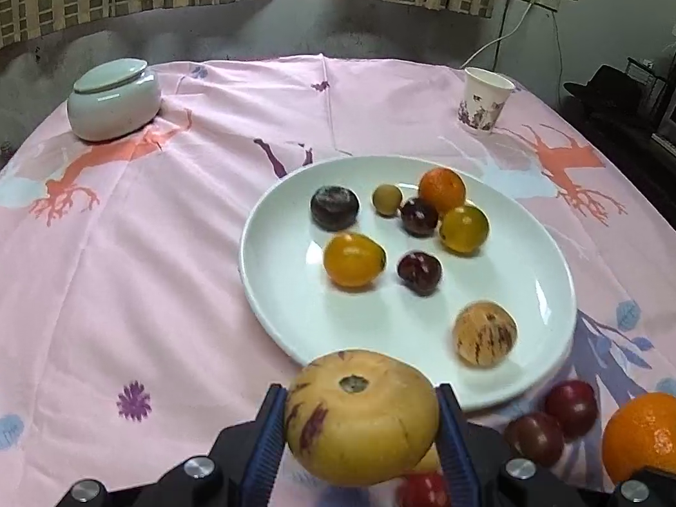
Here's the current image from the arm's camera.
Which of the striped melon at <483, 332> or the paper cup could a straight wire from the camera reach only using the longer length? the paper cup
Does moving the lidded pale green ceramic jar rightward, as the camera sees it, eat into the gap between it and the striped melon at <483, 332>? yes
Sorting the image centre and the lidded pale green ceramic jar by x descending, which comes first, the centre or the object? the centre
If this image were rotated a full 360 degrees, on which side of the striped melon at <483, 332> would the yellow pepino melon at <361, 417> be, left or right? left
Hit the paper cup from its left side, as seen in the image: would it move toward the picture's middle? no
With a close-up lens at one fixed working distance, which of the lidded pale green ceramic jar or the yellow pepino melon at <361, 417> would take more scanning to image completely? the lidded pale green ceramic jar
